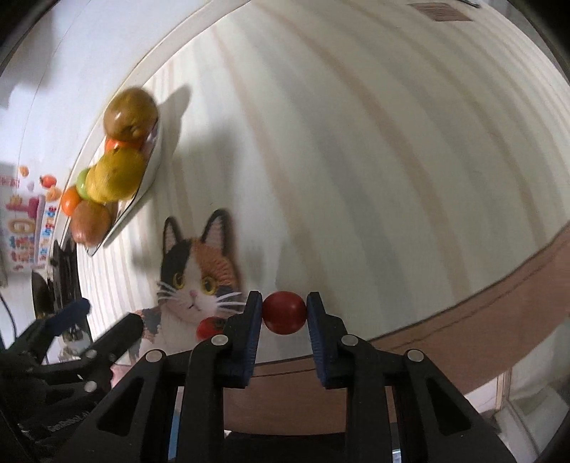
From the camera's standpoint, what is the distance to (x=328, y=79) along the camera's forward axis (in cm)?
13.9

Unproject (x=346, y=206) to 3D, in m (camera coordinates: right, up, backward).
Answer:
(0.039, 0.022, -0.133)

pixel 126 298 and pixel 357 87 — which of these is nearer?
pixel 357 87

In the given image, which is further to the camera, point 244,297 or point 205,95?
point 205,95

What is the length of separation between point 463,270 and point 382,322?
0.061m

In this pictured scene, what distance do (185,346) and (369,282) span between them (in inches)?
7.01

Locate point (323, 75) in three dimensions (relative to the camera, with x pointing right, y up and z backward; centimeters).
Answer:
(3.3, 13.7, -14.1)

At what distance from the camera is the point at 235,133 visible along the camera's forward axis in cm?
17.1

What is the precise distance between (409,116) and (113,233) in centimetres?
37.6

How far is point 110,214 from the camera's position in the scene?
9.08 inches

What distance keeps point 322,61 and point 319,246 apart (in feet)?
0.526

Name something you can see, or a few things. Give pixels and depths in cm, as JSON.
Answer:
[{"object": "cat-shaped mat", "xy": [199, 263], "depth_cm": 17.8}, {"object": "small red tomato", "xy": [284, 313], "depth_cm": 11.4}]

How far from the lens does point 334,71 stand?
13.7 cm

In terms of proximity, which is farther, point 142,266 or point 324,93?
point 142,266

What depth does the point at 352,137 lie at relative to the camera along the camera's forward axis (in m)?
0.132

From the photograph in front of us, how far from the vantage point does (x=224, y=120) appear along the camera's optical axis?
17.7 cm

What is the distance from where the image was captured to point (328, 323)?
92mm

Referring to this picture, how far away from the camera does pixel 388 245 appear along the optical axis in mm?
121
